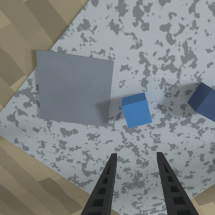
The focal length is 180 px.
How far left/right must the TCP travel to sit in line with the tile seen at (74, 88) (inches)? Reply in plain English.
Centering the tool tip on the tile seen at (74, 88) calls for a sideways translation of 3 inches to the left.

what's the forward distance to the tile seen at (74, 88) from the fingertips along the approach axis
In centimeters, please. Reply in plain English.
Moving straight along its axis, the tool tip reaches the level of the tile seen at (74, 88) after 9 centimeters.

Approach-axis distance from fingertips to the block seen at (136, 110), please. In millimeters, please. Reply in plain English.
The axial distance from the jaws to the block seen at (136, 110) is 70 millimeters.

